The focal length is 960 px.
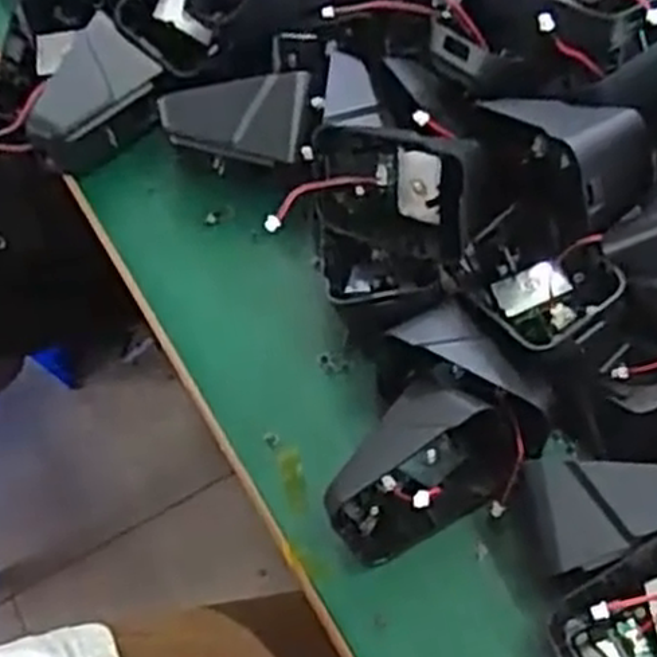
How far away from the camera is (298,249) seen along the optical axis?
0.424 meters

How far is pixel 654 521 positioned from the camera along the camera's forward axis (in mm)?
301

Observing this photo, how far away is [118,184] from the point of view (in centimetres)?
45.7

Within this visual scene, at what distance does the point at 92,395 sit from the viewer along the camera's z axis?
1273mm

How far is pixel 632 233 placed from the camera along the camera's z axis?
1.077 ft

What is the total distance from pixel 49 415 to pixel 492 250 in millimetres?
982

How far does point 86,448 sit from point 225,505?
7.59 inches

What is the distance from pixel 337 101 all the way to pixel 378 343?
0.398 ft

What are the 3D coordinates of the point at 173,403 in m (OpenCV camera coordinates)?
(-0.190, 0.096, 1.216)

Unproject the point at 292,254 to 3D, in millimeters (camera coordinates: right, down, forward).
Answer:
(-15, -31, 426)

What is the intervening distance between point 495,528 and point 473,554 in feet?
0.040

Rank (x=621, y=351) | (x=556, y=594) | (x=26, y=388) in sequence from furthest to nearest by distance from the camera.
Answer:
(x=26, y=388) > (x=621, y=351) > (x=556, y=594)

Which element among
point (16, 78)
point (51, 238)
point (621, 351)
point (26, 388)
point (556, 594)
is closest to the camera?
point (556, 594)

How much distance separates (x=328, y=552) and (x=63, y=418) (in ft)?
3.165

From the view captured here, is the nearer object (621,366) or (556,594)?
(556,594)

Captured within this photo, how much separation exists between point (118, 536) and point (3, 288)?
1.729ft

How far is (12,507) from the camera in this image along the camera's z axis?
1222mm

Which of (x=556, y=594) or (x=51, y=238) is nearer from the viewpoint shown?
(x=556, y=594)

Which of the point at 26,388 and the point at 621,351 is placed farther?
the point at 26,388

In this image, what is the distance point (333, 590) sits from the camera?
0.345 meters

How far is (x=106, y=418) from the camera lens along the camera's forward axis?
1242 mm

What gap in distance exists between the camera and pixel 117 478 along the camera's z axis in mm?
1203

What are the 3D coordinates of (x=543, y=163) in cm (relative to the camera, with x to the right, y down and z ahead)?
(8.6, -6.5, 38.2)
